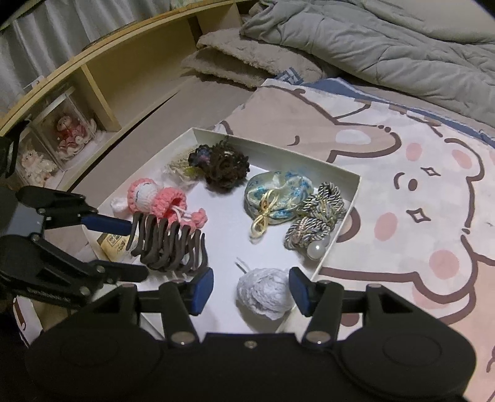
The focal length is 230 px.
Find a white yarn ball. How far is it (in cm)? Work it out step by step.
Pixel: (263, 291)
Opposite edges: (264, 268), (266, 316)
Size in pixels = √((266 - 264)² + (316 - 268)²) = 48 px
True size ≈ 3.8 cm
Distance = focal length × true size / size in pixels = 230 × 3.8 / 48 = 18.2 cm
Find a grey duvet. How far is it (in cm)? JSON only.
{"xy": [390, 50], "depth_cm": 42.0}
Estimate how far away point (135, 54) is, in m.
0.685
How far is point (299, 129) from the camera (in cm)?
42.2
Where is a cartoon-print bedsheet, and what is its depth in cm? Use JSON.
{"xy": [418, 233], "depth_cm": 23.5}
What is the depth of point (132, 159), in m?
0.507
